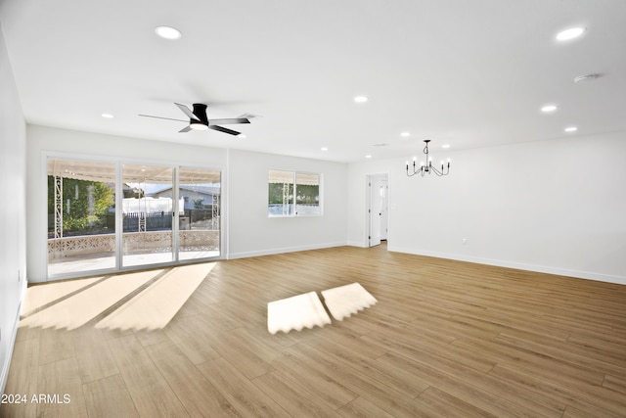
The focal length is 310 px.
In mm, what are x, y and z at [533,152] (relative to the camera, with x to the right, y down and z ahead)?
(4297, -1105, 5984)

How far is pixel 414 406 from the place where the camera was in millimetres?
1978

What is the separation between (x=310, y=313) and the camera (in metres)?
3.65

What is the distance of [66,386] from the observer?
219cm

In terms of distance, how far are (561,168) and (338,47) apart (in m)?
5.47

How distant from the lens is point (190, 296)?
4285 mm

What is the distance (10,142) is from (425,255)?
757cm

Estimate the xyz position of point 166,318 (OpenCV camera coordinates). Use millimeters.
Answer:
(-1645, 1232, 3455)

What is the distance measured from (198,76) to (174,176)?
12.4 ft

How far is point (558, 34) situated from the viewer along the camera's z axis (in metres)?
2.24

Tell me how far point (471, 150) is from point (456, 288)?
11.6ft

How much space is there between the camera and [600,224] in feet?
17.5

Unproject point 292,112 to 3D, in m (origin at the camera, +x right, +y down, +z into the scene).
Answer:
(-0.27, -1.32, 4.18)

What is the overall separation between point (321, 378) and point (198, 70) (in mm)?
2882

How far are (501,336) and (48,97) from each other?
5.67 metres

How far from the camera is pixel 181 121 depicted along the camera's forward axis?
4688 millimetres

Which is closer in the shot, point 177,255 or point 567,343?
point 567,343

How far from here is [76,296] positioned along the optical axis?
425 centimetres

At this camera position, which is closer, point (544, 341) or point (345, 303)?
point (544, 341)

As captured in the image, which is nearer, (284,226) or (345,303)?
(345,303)

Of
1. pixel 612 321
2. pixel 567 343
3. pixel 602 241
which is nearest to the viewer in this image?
pixel 567 343

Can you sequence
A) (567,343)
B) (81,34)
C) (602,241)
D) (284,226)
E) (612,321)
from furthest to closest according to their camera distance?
(284,226), (602,241), (612,321), (567,343), (81,34)

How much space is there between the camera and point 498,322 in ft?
11.1
